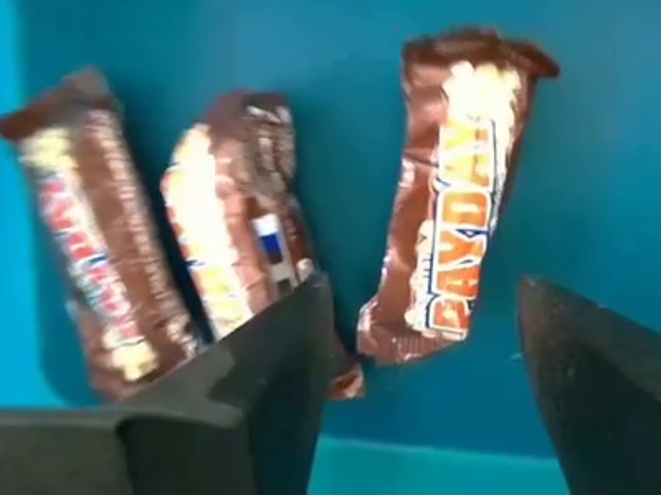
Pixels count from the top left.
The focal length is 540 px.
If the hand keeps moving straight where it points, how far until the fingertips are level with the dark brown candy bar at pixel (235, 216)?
3.4 cm

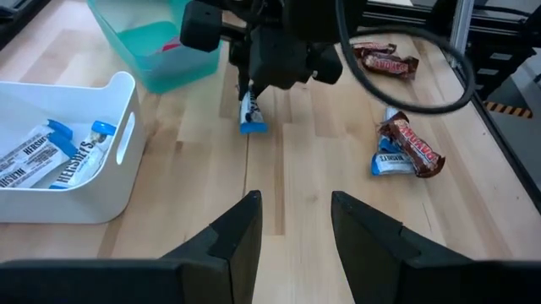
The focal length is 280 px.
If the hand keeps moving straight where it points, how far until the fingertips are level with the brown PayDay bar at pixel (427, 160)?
20.2 cm

